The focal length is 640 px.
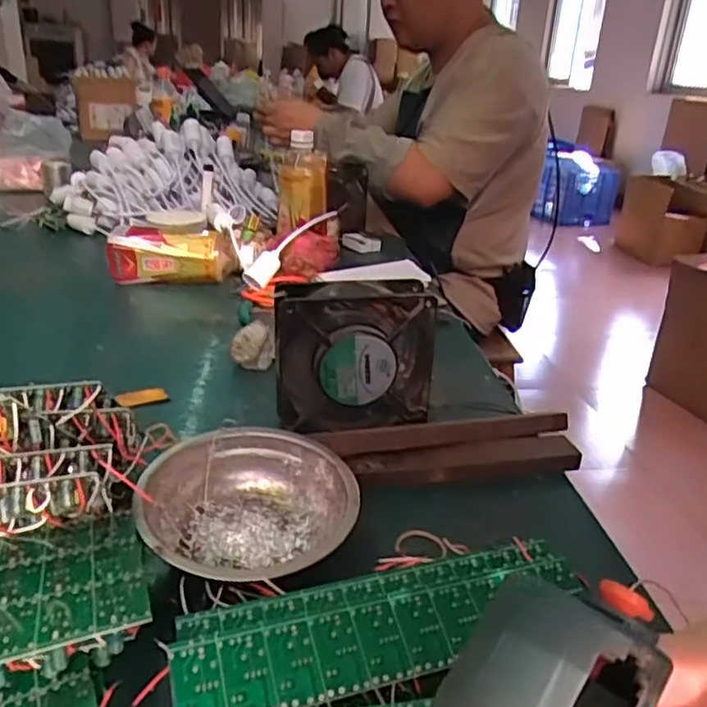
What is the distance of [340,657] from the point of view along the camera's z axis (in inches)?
11.18

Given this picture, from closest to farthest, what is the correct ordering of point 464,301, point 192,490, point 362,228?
point 192,490 → point 362,228 → point 464,301

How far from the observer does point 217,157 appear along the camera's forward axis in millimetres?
1143

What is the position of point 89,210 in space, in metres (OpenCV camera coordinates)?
(-0.426, -0.231, 1.034)

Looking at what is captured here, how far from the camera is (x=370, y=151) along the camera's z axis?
3.720 ft

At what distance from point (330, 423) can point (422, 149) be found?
0.709 metres

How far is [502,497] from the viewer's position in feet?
1.545

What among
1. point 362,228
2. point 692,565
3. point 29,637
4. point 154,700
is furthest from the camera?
point 692,565

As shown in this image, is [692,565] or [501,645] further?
[692,565]

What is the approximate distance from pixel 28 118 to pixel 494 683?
1610 millimetres

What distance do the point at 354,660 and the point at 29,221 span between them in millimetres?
982

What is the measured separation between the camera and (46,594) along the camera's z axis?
0.878 ft

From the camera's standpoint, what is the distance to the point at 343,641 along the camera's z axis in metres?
0.289

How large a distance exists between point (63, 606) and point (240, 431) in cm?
18.5

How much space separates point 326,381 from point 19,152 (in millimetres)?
1173

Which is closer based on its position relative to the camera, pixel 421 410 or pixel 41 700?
pixel 41 700

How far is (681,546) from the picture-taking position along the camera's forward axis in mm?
1772

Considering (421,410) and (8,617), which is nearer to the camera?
(8,617)

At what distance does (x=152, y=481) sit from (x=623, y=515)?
5.600ft

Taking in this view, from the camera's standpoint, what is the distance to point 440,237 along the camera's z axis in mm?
1252

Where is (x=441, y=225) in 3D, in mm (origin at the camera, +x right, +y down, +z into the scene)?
(169, -246, 1226)

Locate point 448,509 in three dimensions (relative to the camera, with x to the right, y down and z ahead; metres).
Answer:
(0.069, 0.113, 0.465)

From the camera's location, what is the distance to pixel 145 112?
5.361 ft
